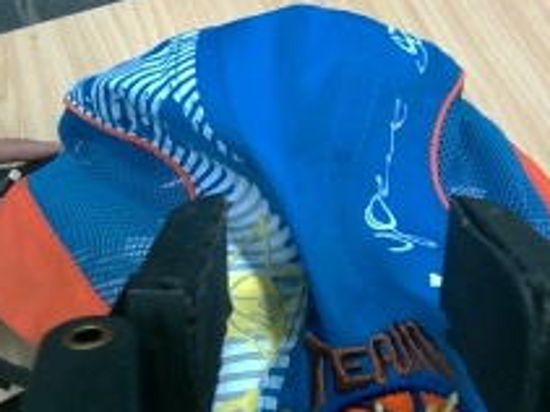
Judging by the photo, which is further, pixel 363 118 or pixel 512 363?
pixel 363 118

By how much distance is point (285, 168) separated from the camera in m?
0.123

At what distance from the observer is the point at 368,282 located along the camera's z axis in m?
0.115

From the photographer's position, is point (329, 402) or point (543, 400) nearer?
point (543, 400)

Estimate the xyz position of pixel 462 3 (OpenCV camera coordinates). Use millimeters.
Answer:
(163, -175, 484)

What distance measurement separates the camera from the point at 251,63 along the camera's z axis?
0.132 meters

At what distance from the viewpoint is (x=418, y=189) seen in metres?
0.155

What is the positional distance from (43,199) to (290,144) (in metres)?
0.103

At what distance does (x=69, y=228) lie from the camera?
0.177 metres

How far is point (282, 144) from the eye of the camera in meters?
0.125

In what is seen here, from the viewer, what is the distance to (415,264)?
136 mm

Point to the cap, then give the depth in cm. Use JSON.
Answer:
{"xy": [350, 230], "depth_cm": 13.0}

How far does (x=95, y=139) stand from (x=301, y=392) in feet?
0.379

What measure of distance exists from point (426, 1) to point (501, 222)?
44.7 cm

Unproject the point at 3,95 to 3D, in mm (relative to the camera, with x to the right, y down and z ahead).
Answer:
(-202, -83, 425)

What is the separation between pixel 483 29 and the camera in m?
0.475

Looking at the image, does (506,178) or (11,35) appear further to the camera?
(11,35)

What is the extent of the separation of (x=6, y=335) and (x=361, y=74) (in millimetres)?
308
